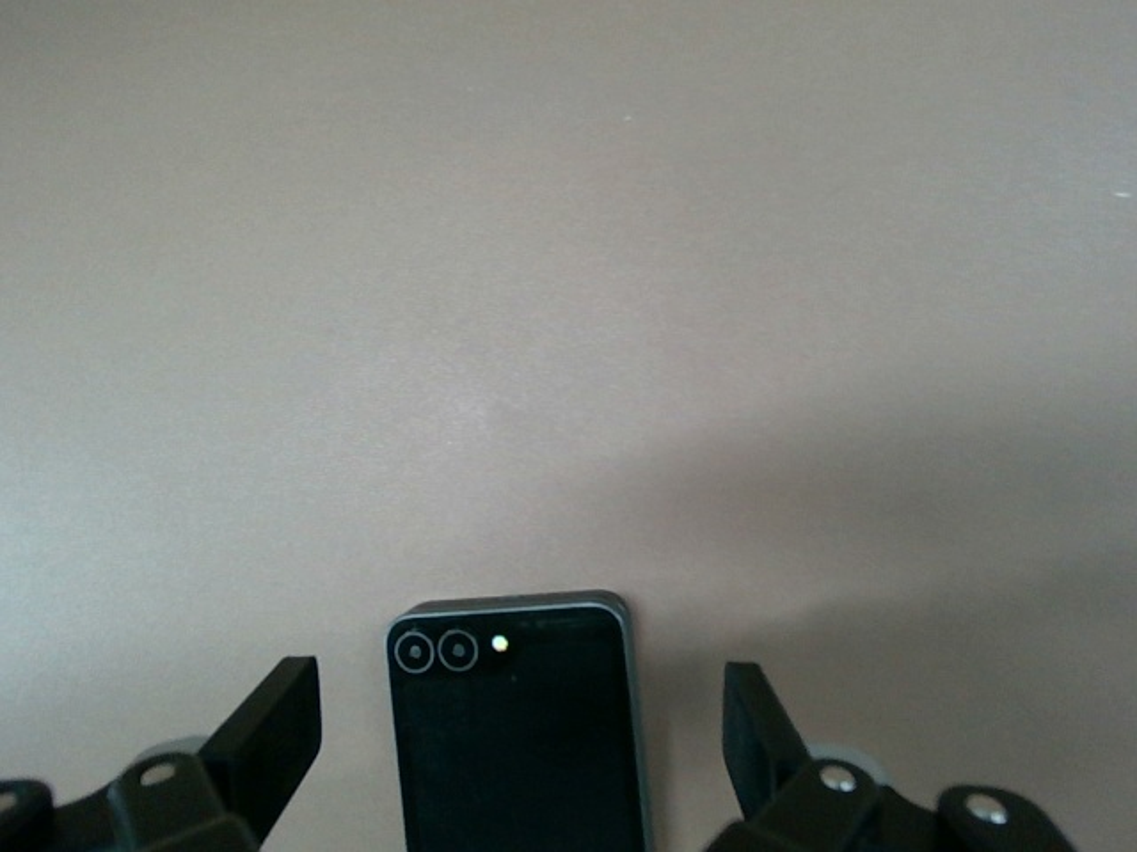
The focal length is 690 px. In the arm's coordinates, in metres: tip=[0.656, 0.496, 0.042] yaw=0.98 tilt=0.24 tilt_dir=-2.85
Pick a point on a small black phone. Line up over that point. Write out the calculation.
Small black phone: at (519, 737)
Going straight down, the gripper lands at: (555, 641)
Offset right in the picture: about -0.011 m
Offset up in the picture: about -0.028 m
Picture right, in the arm's axes = (cos(yaw), sin(yaw)) = (cos(0.98), sin(0.98)) = (0.557, 0.830)
Picture up, in the arm's axes = (-sin(yaw), cos(yaw)) = (-0.830, 0.557)
Move = offset right * picture right + offset up * picture up = -0.011 * (0.557, 0.830) + (-0.028) * (-0.830, 0.557) = (0.017, -0.025) m
Goal = tip + move = (0.656, 0.496) + (0.017, -0.025) = (0.673, 0.471) m
Length of the move = sqrt(0.017^2 + (-0.025)^2) = 0.030 m
Lined up before the move (within 0.02 m)? 0.030 >= 0.02, so no
